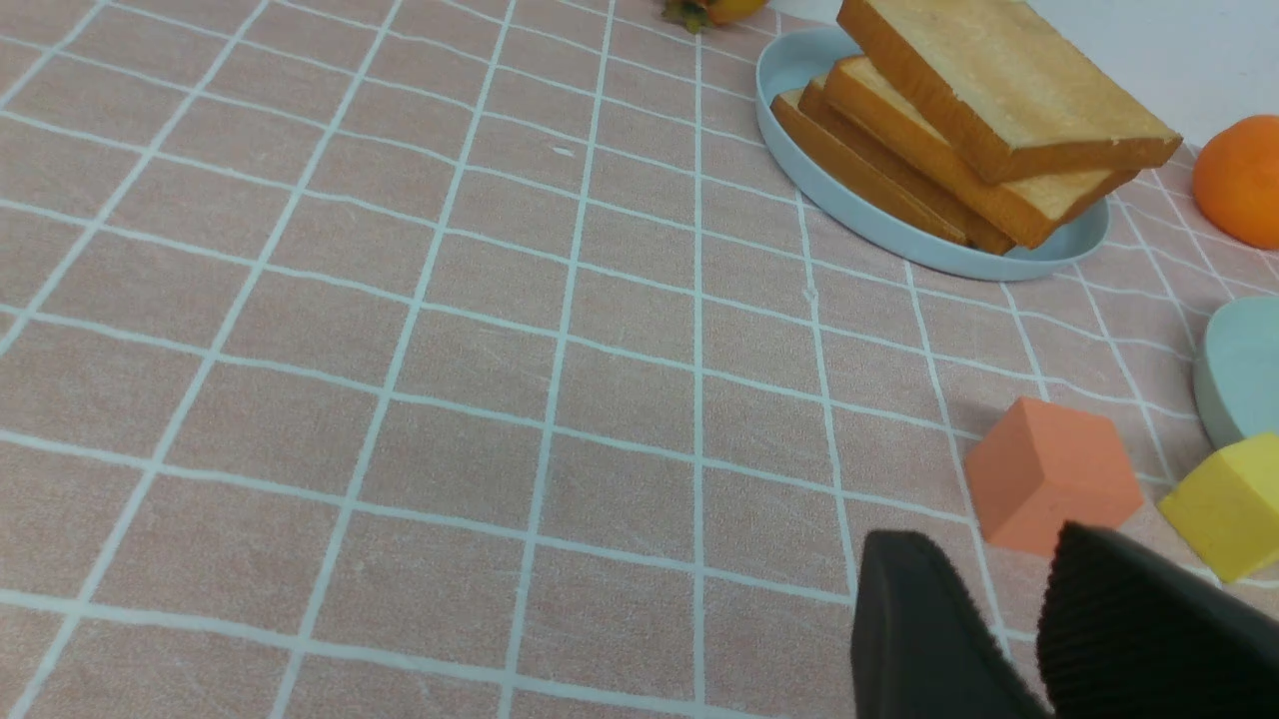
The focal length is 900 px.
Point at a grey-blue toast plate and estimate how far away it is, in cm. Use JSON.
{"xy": [849, 206], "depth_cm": 40.8}
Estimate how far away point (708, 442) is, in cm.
32.1
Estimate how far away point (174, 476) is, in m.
0.236
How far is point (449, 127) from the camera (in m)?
0.401
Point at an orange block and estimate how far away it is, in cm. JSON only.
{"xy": [1050, 479], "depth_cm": 27.8}
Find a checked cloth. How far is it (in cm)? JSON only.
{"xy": [451, 399], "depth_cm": 29.1}
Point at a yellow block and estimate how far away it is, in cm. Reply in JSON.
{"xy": [1224, 503], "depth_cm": 31.7}
